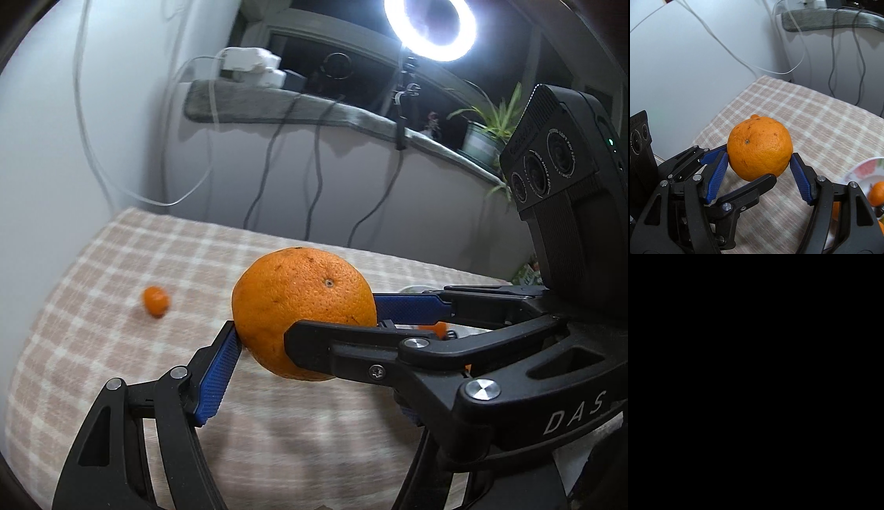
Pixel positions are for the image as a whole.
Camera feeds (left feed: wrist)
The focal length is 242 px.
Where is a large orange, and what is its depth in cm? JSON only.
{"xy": [302, 309], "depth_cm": 9.5}
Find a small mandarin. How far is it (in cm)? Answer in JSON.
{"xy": [156, 300], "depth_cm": 18.6}
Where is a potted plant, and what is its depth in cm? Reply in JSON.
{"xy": [487, 133], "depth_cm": 44.5}
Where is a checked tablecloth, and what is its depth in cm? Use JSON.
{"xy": [117, 333], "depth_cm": 16.1}
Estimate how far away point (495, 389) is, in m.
0.029
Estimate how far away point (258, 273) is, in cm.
10.6
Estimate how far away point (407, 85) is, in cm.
40.8
